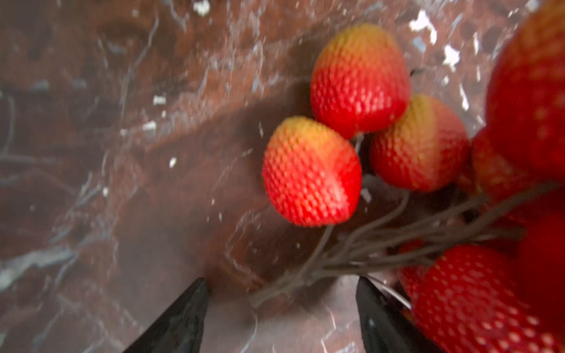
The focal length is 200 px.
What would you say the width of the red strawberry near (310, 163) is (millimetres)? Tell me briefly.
About 40 mm, judging by the image.
